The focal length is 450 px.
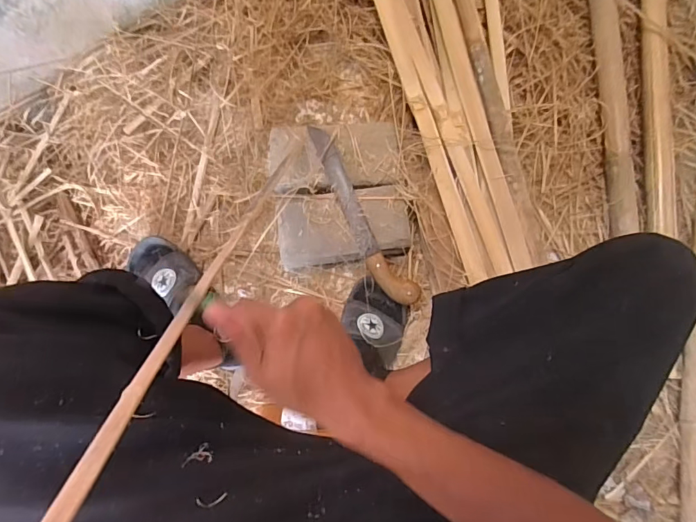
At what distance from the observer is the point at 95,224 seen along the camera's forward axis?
788 millimetres

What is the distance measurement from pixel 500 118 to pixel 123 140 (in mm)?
629

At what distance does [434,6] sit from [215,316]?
69.2 cm

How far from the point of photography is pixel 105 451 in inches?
8.32

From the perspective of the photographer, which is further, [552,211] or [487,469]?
[552,211]

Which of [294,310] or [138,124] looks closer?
[294,310]

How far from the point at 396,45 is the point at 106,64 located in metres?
0.488

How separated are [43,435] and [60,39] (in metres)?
0.684

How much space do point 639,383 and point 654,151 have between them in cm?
49.3

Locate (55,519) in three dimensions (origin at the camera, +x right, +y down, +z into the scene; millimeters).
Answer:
(-117, 104, 185)

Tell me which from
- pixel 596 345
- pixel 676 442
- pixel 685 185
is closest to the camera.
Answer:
pixel 596 345

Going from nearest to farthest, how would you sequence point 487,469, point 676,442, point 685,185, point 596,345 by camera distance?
point 487,469
point 596,345
point 676,442
point 685,185

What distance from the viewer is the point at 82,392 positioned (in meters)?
0.324

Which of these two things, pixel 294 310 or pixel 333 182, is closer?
pixel 294 310

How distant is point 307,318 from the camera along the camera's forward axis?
330 millimetres

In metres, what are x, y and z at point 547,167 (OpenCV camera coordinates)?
(0.346, -0.161, 0.775)

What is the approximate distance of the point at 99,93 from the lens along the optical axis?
792 mm

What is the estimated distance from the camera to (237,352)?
30.9 centimetres

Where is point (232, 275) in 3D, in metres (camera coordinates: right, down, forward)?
(-0.194, 0.025, 0.770)

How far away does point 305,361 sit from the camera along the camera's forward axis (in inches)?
12.41

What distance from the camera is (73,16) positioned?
0.712 m

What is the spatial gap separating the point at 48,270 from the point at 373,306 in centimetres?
54.9

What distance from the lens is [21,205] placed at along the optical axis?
0.775 m
